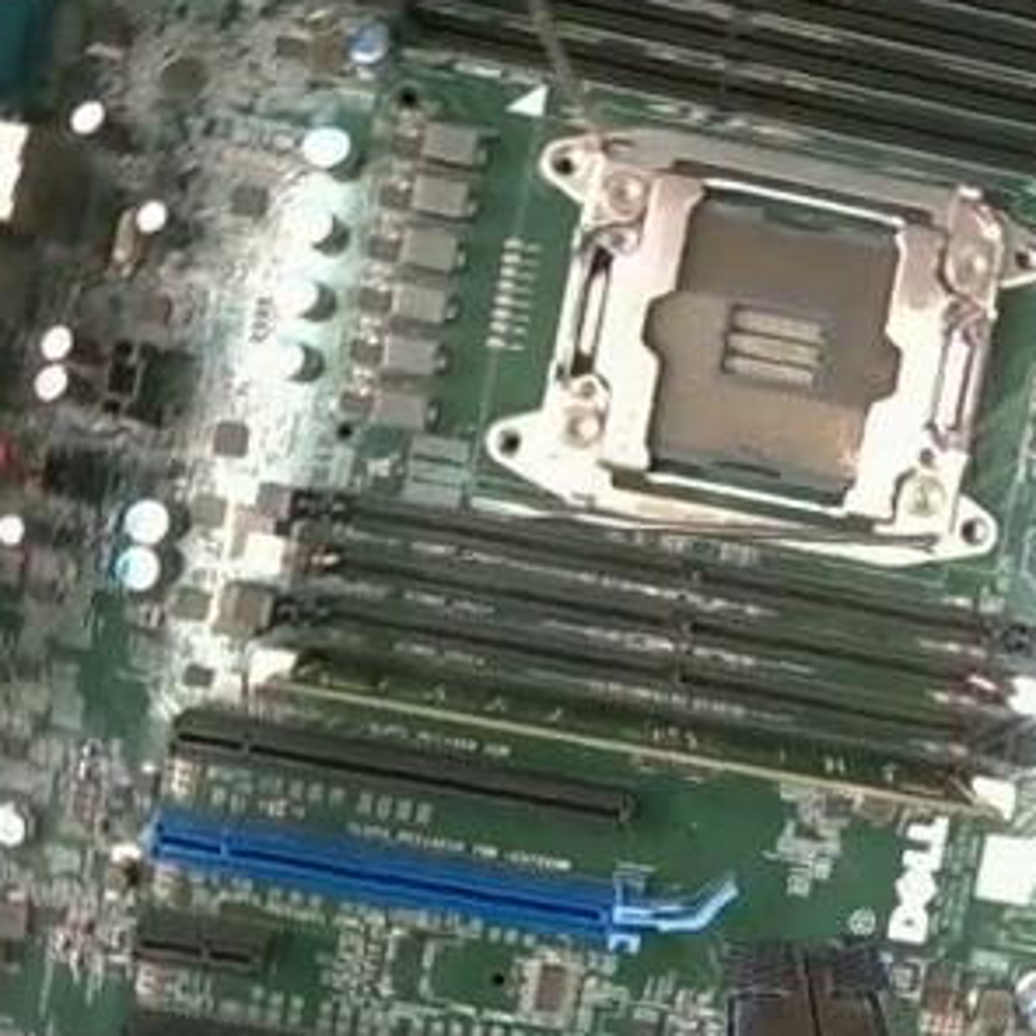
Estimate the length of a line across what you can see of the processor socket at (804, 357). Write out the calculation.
Physical span ~ 8.3 cm
Edges: (562, 310), (978, 391)
Span in pixels = sqrt((978 - 562)**2 + (391 - 310)**2) = 424 px
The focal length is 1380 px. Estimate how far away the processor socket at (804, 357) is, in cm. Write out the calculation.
Distance from the camera = focal length * physical span / span in pixels = 1380 * 8.3 / 424 = 27.0 cm
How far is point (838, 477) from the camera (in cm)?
27.3
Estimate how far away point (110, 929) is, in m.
0.273
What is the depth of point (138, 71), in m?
0.267
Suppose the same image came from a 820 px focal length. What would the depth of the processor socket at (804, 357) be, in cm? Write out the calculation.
Distance from the camera = focal length * physical span / span in pixels = 820 * 8.3 / 424 = 16.1 cm
